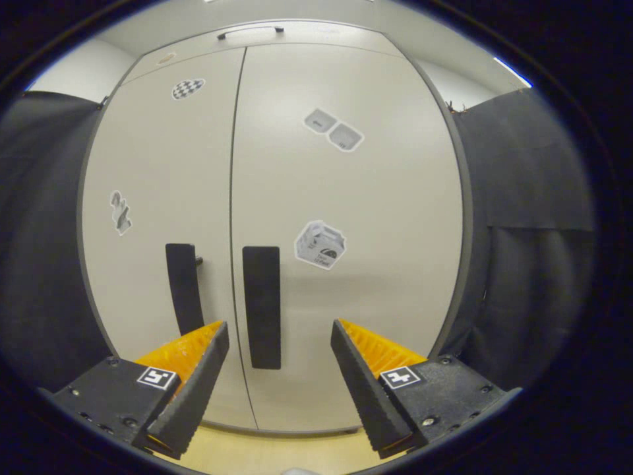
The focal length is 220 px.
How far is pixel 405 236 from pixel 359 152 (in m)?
0.10

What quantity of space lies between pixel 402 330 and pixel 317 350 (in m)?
0.10

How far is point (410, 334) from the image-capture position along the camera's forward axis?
0.22 metres

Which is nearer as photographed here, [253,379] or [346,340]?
[346,340]

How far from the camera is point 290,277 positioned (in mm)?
199

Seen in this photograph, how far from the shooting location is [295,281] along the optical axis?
0.20 metres

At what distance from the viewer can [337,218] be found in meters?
0.20

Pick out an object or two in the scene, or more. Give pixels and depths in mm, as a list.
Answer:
- closed shoe cabinet [275, 198]: 192 mm

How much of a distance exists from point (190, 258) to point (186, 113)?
196 millimetres

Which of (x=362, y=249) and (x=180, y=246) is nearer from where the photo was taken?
(x=180, y=246)

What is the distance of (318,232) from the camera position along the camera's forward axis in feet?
0.65

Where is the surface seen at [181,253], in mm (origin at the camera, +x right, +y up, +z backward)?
(-115, -15, -155)

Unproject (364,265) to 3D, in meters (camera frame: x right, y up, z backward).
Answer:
(0.048, -0.031, -0.205)

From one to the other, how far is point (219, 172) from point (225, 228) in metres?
0.07

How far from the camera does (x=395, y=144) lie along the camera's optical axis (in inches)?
7.73

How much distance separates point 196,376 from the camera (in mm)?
65

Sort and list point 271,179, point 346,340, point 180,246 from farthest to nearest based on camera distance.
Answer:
point 271,179 → point 180,246 → point 346,340

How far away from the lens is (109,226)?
168 mm
